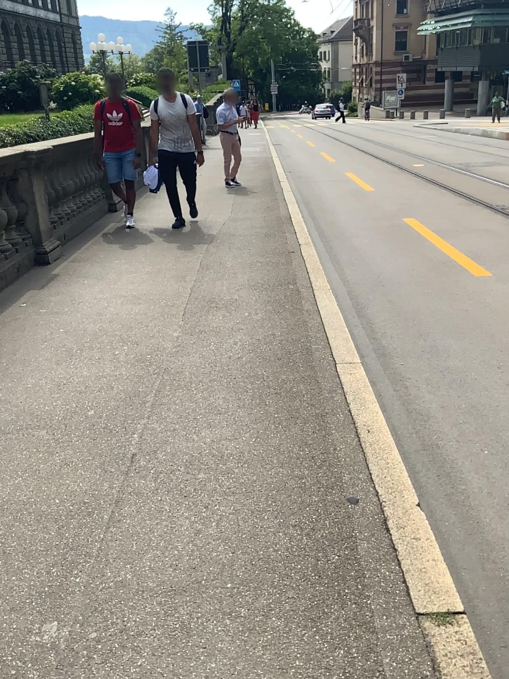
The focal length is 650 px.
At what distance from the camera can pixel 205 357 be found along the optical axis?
3856 mm

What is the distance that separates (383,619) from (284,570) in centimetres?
35

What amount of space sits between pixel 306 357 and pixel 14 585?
7.14ft

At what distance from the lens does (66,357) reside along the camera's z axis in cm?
388

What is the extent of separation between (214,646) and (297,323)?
2.82 m

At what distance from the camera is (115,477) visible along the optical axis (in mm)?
2663

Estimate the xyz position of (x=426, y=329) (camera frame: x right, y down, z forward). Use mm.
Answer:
(1179, -66, 4472)

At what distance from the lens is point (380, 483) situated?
2590 mm

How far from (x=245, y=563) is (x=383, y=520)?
1.78 ft

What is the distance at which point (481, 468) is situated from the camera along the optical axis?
2835 mm

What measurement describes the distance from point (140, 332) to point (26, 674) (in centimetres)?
263

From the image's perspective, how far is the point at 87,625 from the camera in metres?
1.94

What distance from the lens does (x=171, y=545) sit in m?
2.27

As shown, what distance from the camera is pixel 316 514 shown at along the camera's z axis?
2.42 meters

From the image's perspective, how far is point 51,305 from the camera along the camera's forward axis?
4.82 metres

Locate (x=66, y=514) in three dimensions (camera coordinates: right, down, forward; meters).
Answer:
(-0.69, 0.64, 2.43)

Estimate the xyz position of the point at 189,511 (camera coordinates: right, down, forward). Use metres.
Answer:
(-0.24, 0.63, 2.45)

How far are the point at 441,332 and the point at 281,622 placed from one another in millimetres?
2871
